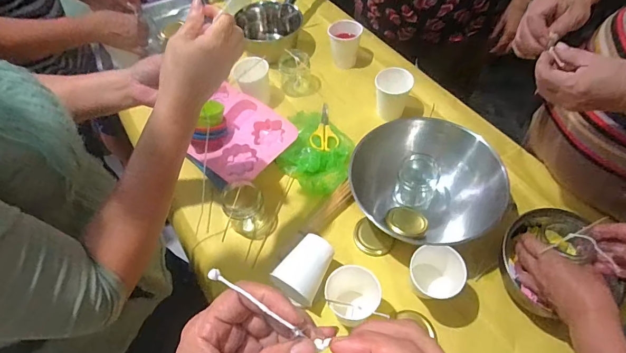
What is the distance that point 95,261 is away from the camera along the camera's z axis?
1.109ft

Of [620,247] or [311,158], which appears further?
[311,158]

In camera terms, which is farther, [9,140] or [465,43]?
[465,43]

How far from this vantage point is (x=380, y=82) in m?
0.715

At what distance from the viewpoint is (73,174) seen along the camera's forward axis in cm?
39.5

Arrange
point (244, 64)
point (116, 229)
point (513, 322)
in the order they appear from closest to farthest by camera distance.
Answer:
point (116, 229) < point (513, 322) < point (244, 64)

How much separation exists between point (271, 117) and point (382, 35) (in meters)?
0.414

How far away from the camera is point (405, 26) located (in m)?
0.884

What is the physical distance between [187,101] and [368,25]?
2.262ft

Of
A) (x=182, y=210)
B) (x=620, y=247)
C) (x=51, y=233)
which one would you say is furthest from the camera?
(x=182, y=210)

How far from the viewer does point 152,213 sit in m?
0.383

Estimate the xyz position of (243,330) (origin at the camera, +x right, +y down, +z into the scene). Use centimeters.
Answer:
(-4.5, 10.0, 24.7)

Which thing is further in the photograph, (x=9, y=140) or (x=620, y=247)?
(x=620, y=247)

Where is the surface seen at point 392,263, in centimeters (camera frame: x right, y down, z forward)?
(12.9, 14.2, 61.3)

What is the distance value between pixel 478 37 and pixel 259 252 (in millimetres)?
724

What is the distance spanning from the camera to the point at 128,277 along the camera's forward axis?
35.8cm

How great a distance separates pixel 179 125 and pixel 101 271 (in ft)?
0.524

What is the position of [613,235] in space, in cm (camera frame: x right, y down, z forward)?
(40.0, 7.9, 50.4)

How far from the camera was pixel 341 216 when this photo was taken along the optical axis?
649 millimetres

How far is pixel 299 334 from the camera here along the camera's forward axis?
8.81 inches

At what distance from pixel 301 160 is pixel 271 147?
0.059 meters

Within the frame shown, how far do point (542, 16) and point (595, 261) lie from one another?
0.337 meters

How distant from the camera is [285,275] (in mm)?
551
